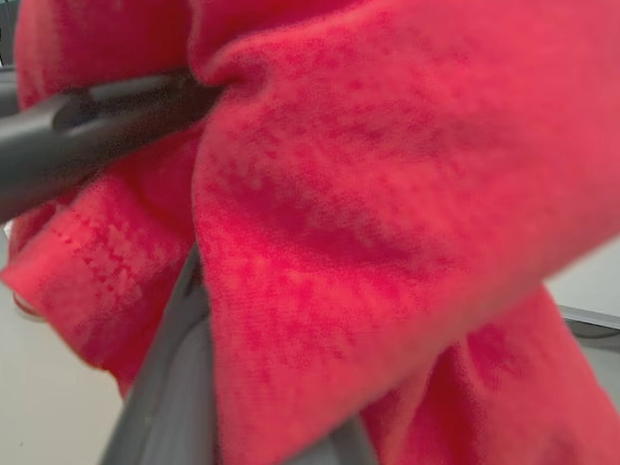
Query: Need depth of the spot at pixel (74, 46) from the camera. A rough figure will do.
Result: 7 cm
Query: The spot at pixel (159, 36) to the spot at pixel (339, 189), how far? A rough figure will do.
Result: 4 cm
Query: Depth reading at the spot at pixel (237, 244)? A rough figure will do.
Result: 6 cm
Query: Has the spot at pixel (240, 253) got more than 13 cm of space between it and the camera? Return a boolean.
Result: False
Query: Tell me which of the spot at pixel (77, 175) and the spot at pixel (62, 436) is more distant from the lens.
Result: The spot at pixel (62, 436)
